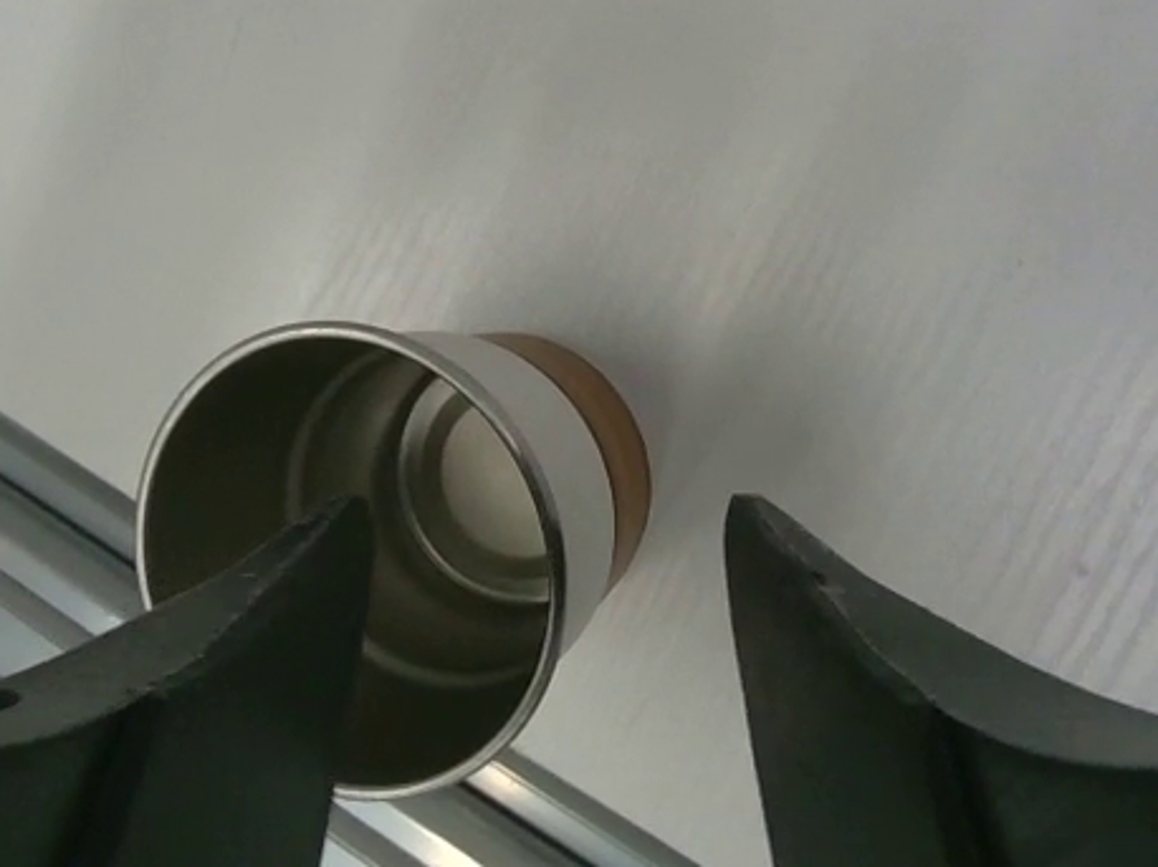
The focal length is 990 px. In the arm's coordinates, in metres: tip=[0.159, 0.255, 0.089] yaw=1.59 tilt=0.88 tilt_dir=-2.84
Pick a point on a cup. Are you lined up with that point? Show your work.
Cup: pixel (294, 425)
Spot straight below the gripper: (563, 502)
Gap right in the image ≈ -0.063 m
Gap up in the image ≈ 0.007 m
Image right, in the arm's axes = (cos(yaw), sin(yaw)) = (cos(1.59), sin(1.59)) = (-0.019, 1.000)
Image up, in the arm's axes = (-sin(yaw), cos(yaw)) = (-1.000, -0.019)
Move = gap right · image right + gap up · image up = -0.063 · (-0.019, 1.000) + 0.007 · (-1.000, -0.019) = (-0.006, -0.063) m
Target = tip + move = (0.159, 0.255) + (-0.006, -0.063) = (0.153, 0.192) m
Distance to move = √((-0.006)² + (-0.063)²) = 0.063 m
Lined up (within 0.02 m)? 0.063 ≥ 0.02, so no
